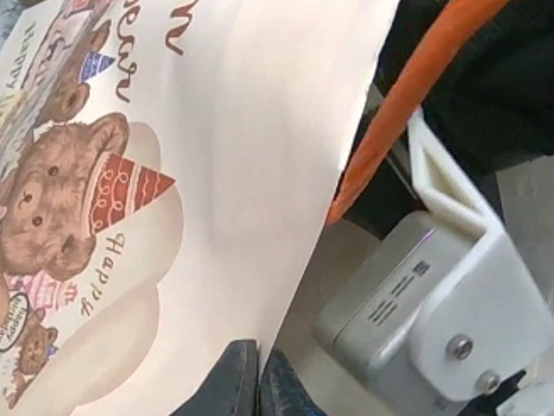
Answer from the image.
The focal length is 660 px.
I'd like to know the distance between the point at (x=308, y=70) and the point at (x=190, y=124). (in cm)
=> Approximately 3.7 cm.
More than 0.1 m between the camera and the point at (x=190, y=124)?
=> yes
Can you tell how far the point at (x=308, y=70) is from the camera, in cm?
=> About 14.8 cm.
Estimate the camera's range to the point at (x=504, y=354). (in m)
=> 0.151 m from the camera.
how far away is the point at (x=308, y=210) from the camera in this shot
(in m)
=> 0.137 m.
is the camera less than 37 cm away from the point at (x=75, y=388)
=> yes
